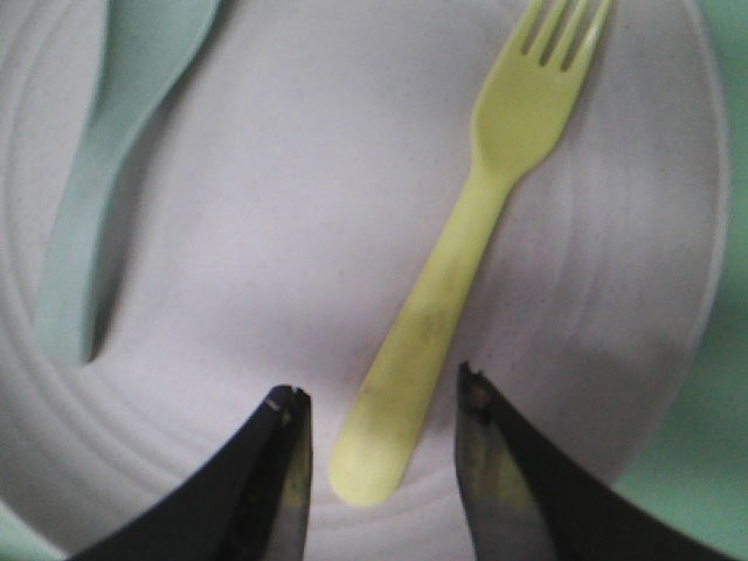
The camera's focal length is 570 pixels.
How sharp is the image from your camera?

Soft and slightly blurry

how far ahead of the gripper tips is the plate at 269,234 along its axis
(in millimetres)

73

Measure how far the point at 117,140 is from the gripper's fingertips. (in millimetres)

113

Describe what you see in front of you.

A yellow fork lies on a pale, round plate, with its handle end between the two dark fingers of my gripper. A grey-green utensil, partly cut off by the top edge of the picture, lies on the left side of the plate. The surface around the plate is green.

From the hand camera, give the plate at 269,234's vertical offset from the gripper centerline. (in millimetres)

up: 18

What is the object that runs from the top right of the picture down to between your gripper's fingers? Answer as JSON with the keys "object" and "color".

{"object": "fork", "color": "yellow"}

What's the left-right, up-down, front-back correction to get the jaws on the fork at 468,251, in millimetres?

right: 25; up: 17; forward: 58

